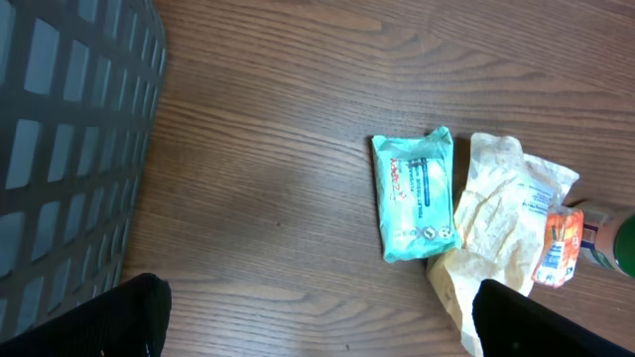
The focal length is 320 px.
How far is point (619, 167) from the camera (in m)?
0.361
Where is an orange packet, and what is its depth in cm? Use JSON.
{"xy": [566, 218], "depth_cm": 30.7}
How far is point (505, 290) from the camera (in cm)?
8.3
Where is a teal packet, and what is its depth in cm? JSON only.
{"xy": [413, 160], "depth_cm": 30.6}
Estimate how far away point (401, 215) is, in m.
0.314
